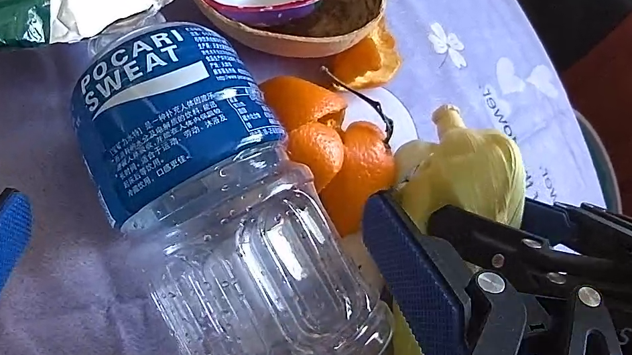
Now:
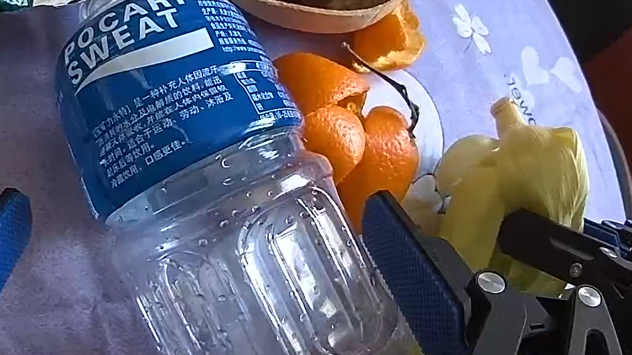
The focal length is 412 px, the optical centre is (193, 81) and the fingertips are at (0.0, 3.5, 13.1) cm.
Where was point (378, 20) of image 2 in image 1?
[355, 43]
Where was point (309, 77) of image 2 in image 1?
[291, 98]
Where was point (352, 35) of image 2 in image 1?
[331, 58]
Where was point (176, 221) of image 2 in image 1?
[180, 225]
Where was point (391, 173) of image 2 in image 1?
[369, 180]
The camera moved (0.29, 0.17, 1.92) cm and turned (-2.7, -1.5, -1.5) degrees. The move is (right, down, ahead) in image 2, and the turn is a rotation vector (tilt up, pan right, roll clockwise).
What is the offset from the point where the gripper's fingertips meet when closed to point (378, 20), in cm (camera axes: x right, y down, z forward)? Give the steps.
Same point in image 1: (355, 43)
Lens distortion: too large to triangulate
Depth ≈ 16.9 cm
Right of the camera ≈ 8.2 cm
Down from the camera ≈ -2.7 cm
From the fingertips = (right, down, depth) - fingertips = (8.2, -2.7, 16.9) - (0.0, 3.5, 13.1) = (8.2, -6.2, 3.8) cm
Between the fingers? no
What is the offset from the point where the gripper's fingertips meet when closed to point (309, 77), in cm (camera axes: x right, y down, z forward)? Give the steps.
Same point in image 1: (291, 98)
Lens distortion: small
Corrected for the turn = (291, 98) rotated by (2.7, 1.5, 1.5) degrees = (302, 81)
Shift in x = 302 - 309 = -7 px, too small to triangulate
Depth ≈ 13.6 cm
Right of the camera = (x - centre x) · depth / focal length = (309 - 193) · 13.6 / 412 = 3.8 cm
Down from the camera = (y - centre y) · depth / focal length = (77 - 81) · 13.6 / 412 = -0.1 cm
From the fingertips = (right, down, depth) - fingertips = (3.8, -0.1, 13.6) - (0.0, 3.5, 13.1) = (3.8, -3.6, 0.5) cm
Between the fingers? no
